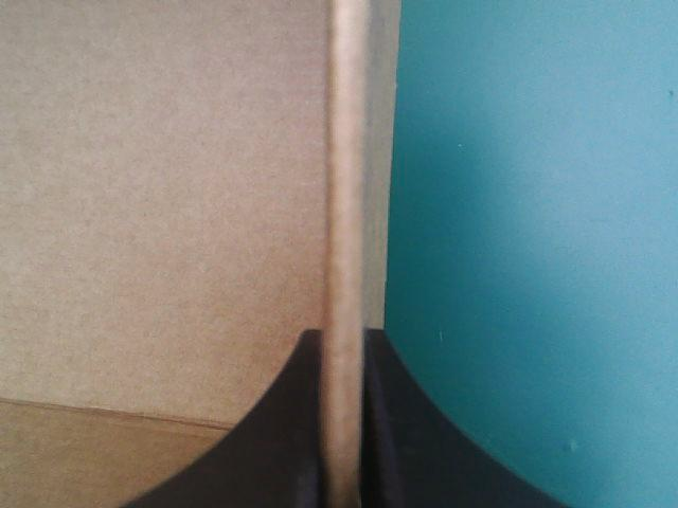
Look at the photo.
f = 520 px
(1) Quick one: depth of the point at 659,204? (Unit: cm) Reply in plain English.
Solution: It's about 24.2 cm away.
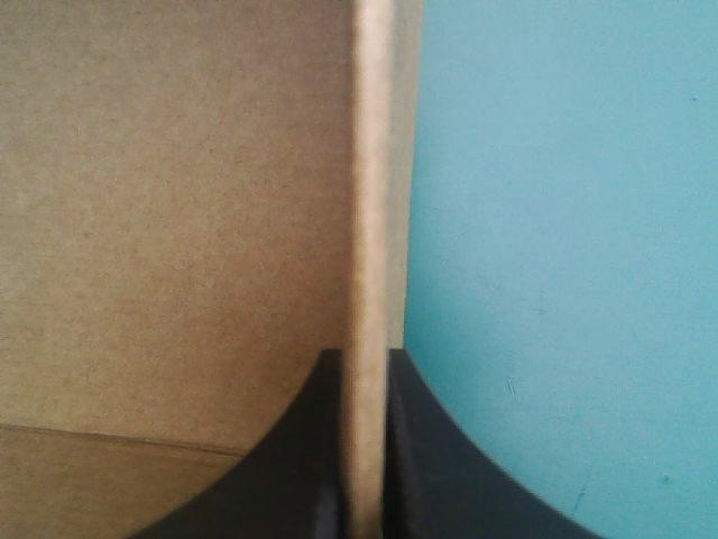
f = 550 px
(2) Quick one: depth of the point at 697,493? (Unit: cm) Reply in plain English.
Solution: It's about 24.6 cm away.
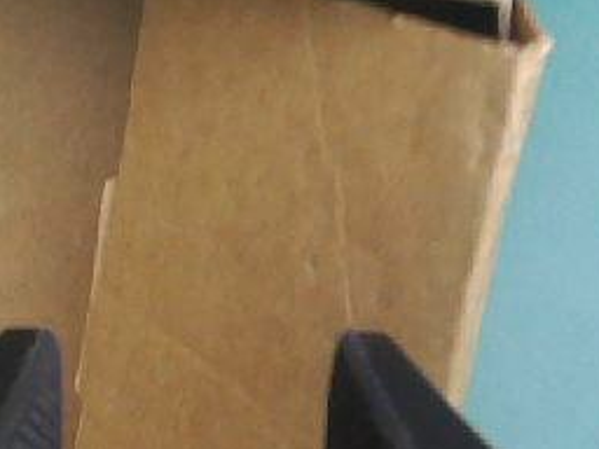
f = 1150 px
(3) Quick one: depth of the point at 356,220? (Unit: cm) Reply in plain English.
Solution: It's about 20.8 cm away.
